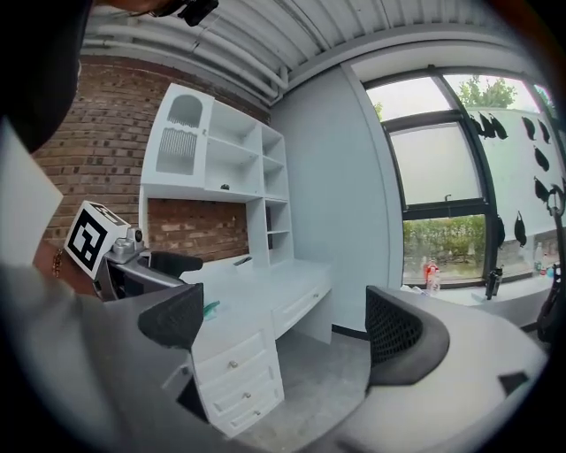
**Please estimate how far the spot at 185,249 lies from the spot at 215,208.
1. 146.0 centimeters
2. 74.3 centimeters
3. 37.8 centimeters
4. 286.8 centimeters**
3.

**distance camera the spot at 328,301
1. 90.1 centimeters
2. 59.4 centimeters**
1.

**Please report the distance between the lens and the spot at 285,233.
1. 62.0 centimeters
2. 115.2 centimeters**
2.

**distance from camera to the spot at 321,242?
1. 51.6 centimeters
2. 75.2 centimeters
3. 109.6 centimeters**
3.

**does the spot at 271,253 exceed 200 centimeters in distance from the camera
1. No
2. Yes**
1.

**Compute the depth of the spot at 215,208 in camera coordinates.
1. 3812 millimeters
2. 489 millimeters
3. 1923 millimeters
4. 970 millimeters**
4.

